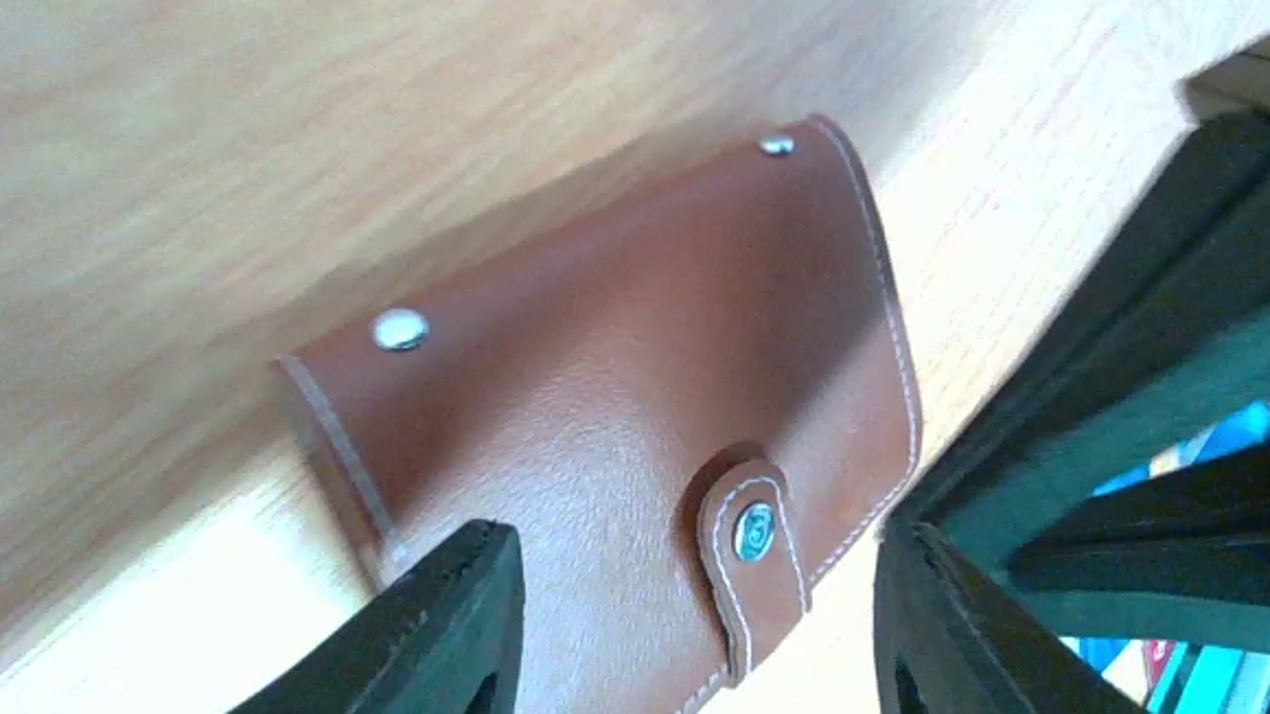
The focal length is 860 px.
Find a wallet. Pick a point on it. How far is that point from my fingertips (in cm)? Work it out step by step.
Where the fingertips would meet: at (699, 568), depth ~ 9.5 cm
Wallet: at (668, 386), depth ~ 13.0 cm
Forward = object depth - fingertip depth = 13.0 - 9.5 = 3.5 cm
Right of the fingertips ~ -0.4 cm
Down from the fingertips ~ -1.5 cm
Total distance = sqrt(forward**2 + right**2 + down**2) = sqrt(3.5**2 + (-0.4)**2 + (-1.5)**2) = 3.8 cm
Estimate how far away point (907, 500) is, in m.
0.123
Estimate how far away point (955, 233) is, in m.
0.203
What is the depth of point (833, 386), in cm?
15.3
